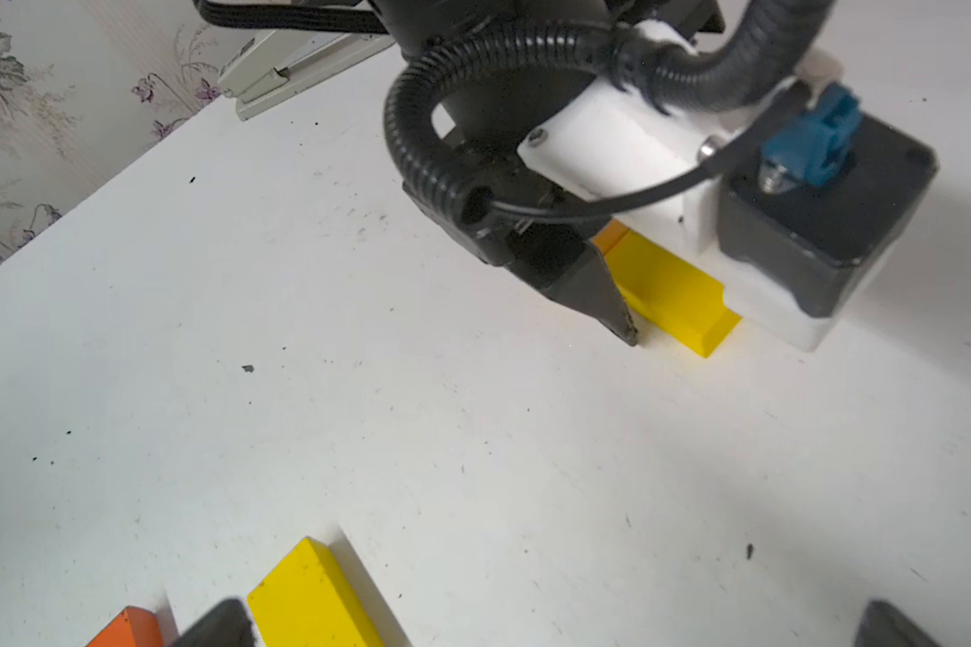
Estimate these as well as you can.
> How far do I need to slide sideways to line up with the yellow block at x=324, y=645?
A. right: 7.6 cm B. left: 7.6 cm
B
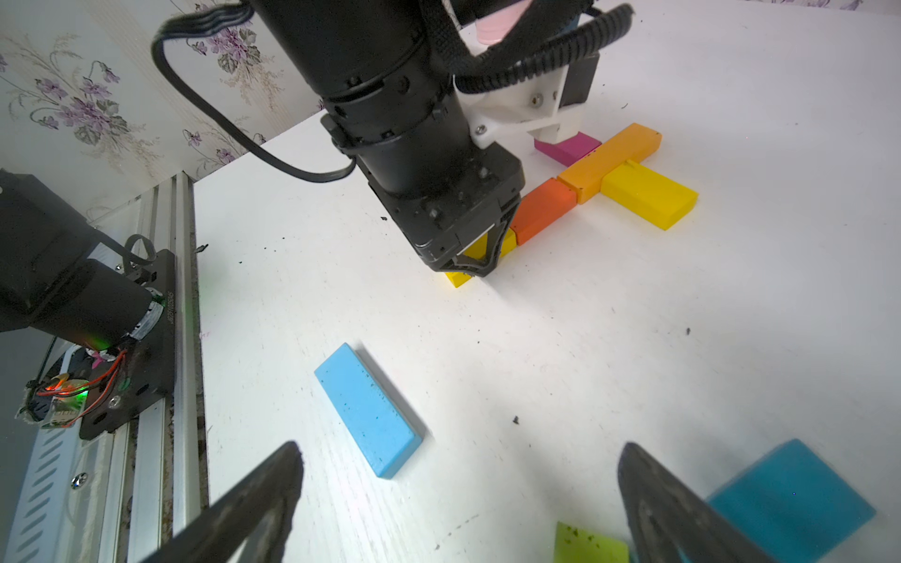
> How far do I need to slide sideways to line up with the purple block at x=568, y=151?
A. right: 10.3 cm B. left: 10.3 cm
A
